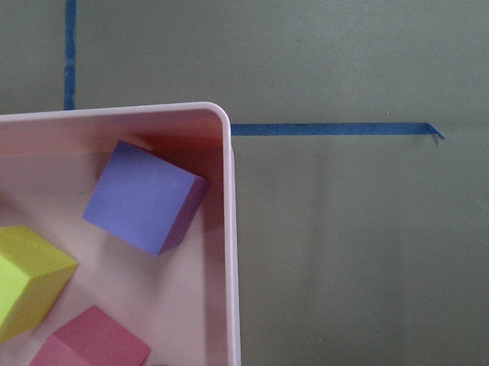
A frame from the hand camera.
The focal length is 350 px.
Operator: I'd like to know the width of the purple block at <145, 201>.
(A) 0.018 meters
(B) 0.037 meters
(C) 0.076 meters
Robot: C
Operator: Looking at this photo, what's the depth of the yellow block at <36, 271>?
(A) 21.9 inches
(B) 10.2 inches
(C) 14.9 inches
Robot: B
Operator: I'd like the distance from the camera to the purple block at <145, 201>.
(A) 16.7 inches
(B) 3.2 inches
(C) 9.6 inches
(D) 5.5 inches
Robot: C
